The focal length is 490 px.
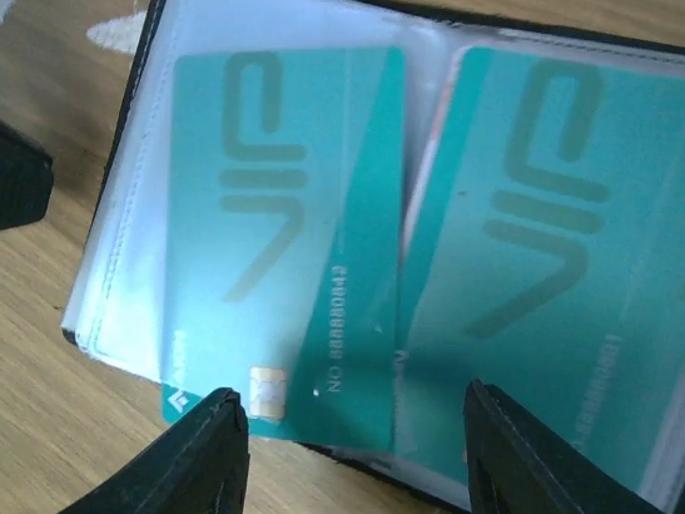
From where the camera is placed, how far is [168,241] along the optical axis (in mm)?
114

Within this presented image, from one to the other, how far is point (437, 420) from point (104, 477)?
0.095m

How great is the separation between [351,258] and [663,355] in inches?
2.39

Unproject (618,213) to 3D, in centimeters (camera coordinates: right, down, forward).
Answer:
(5.0, -0.8, 8.8)

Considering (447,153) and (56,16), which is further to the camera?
(56,16)

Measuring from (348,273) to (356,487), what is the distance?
0.168 feet

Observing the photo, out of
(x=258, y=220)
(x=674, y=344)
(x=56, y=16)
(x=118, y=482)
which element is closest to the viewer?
(x=118, y=482)

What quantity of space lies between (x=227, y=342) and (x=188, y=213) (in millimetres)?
31

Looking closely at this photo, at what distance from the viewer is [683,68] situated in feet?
0.274

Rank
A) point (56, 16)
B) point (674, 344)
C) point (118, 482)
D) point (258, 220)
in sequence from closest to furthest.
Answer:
1. point (118, 482)
2. point (674, 344)
3. point (258, 220)
4. point (56, 16)

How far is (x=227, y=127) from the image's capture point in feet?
0.361

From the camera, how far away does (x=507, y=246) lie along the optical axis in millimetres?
94

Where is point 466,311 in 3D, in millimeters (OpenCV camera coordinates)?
(25, 11, 97)

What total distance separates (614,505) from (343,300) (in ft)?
0.199

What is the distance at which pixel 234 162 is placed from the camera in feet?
0.359

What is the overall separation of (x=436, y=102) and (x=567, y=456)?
2.71 inches

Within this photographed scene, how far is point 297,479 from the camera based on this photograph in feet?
0.389

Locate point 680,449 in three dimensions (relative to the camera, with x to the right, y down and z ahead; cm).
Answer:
(6.2, 3.5, 8.8)

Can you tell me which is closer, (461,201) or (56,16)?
(461,201)

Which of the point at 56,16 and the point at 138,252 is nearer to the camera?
the point at 138,252

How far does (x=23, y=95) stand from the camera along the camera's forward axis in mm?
144

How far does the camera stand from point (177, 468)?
6.5 centimetres

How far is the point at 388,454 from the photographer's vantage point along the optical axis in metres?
0.103
